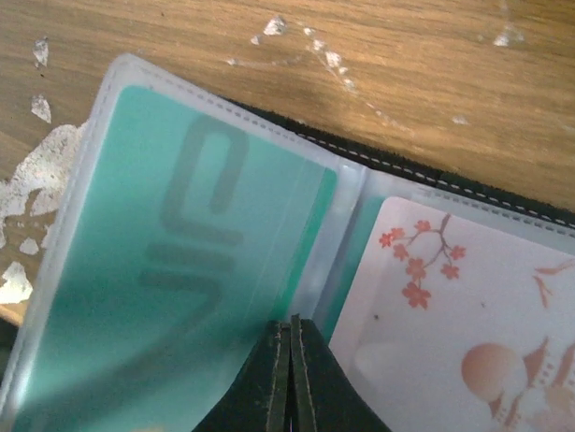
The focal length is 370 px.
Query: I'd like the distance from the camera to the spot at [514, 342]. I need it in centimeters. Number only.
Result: 7.4
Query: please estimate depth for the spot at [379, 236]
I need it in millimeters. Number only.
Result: 84
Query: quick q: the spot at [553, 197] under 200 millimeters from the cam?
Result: Yes.
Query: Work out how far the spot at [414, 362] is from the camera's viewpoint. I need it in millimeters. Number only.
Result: 80
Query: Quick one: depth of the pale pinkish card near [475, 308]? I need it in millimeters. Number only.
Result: 76
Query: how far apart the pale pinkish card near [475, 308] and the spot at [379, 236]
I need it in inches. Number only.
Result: 1.0
